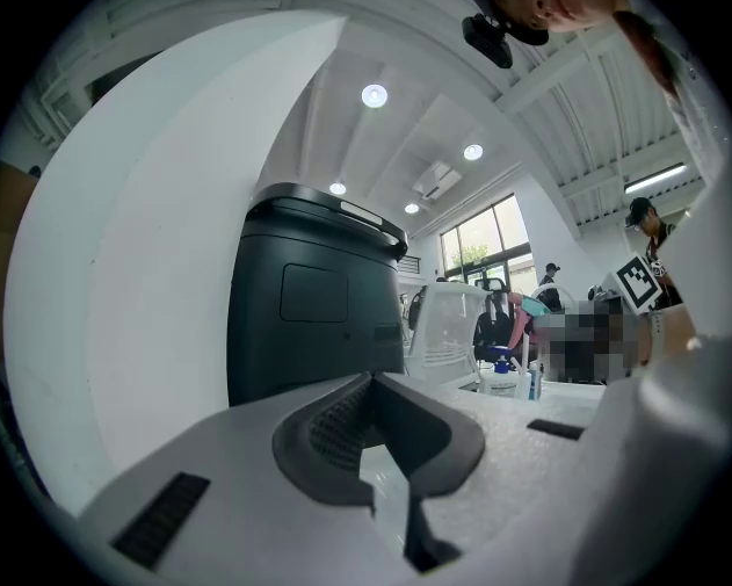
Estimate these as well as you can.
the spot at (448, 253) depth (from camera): 6.22 metres
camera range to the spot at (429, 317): 0.71 metres
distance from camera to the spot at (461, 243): 5.70 metres
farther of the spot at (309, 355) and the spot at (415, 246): the spot at (415, 246)
